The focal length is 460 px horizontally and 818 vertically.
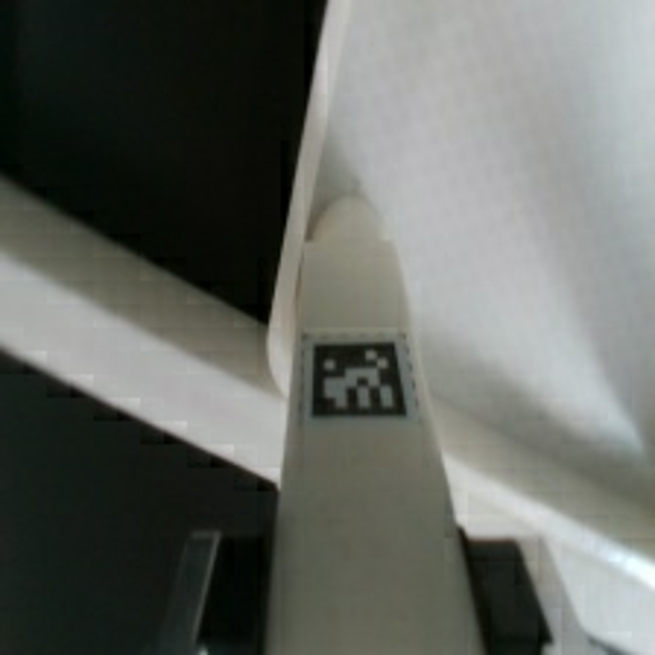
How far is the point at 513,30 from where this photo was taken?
16.1 centimetres

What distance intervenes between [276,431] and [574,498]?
0.122 metres

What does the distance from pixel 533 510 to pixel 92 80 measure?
0.189m

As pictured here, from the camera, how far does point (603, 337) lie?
0.611ft

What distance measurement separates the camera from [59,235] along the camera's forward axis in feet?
0.576

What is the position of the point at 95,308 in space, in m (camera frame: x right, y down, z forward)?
(-0.083, -0.003, 0.162)

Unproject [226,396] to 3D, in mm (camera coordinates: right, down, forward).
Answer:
(-39, 15, 168)

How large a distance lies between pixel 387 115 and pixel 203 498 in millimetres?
127

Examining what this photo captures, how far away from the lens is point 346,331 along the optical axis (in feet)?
0.339

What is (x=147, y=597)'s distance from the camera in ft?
0.753

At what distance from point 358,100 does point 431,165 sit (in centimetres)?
3.1

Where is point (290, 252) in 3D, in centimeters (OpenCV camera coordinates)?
(-1.4, -1.3, 15.5)

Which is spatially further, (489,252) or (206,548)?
(489,252)

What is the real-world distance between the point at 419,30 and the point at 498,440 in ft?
0.324

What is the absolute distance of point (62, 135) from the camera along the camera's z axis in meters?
0.176

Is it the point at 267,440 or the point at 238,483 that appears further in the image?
the point at 238,483

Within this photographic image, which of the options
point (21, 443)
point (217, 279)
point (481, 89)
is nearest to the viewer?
point (481, 89)

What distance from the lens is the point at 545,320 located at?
0.185 m

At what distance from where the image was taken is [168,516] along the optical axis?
8.55 inches

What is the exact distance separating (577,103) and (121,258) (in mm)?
174

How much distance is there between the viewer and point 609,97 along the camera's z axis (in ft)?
0.541

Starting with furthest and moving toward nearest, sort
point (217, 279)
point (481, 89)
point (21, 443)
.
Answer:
point (21, 443), point (217, 279), point (481, 89)

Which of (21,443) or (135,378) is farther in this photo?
(21,443)
